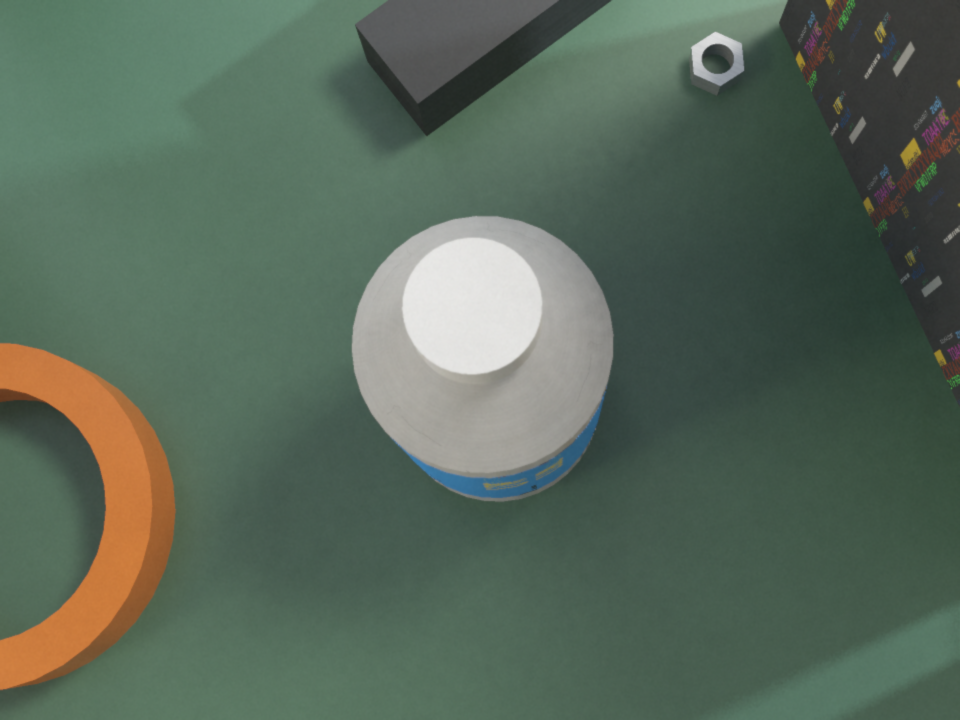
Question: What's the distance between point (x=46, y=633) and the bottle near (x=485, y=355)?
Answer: 7.2in

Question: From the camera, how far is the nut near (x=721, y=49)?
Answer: 16.5in

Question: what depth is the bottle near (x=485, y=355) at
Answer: 10.9in

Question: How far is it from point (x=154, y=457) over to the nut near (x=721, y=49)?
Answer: 8.7in

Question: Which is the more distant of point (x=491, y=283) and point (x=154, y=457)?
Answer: Point (x=154, y=457)

